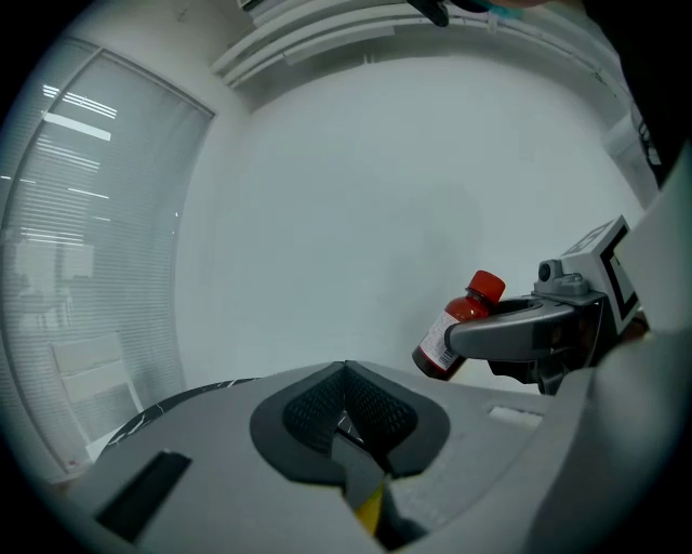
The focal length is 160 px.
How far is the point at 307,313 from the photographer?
27.69 inches

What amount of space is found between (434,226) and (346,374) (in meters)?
0.602

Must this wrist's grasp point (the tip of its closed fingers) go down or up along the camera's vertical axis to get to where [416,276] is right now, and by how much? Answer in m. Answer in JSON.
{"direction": "up", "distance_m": 0.059}

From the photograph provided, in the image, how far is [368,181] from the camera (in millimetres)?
623

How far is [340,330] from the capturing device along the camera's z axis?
0.655m

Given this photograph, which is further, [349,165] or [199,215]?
[199,215]

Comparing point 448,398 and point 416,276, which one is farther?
point 416,276

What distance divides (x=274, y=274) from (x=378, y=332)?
557 millimetres

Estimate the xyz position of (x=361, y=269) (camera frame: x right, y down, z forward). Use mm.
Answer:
(61, -32, 632)

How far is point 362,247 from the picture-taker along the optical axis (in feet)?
2.070

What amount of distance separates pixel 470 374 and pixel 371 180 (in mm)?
867

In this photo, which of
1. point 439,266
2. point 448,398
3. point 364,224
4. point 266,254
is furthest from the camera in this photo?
point 266,254

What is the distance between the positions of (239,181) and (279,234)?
2.000 ft

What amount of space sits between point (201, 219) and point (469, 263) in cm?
148.5

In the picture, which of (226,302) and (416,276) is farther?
(226,302)

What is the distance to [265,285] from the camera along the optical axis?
78.2cm

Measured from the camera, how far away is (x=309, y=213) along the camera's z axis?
711 mm

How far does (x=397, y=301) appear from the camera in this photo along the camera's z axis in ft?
1.918

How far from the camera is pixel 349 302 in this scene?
0.644m

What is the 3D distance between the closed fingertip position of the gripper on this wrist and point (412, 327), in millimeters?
528

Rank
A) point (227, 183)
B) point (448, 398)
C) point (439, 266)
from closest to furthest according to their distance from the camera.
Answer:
point (448, 398) < point (439, 266) < point (227, 183)

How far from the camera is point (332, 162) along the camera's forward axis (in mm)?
682

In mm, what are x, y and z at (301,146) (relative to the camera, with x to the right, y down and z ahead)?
(-251, -736, 751)

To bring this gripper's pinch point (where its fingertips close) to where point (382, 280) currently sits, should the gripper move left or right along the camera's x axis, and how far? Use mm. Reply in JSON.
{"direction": "right", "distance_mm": 128}

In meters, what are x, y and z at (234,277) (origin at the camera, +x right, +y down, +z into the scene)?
(-0.666, -0.003, 0.862)

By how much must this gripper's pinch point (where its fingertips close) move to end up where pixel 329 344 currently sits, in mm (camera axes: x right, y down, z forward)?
(-80, 232, 558)

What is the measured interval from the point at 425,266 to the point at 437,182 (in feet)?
1.101
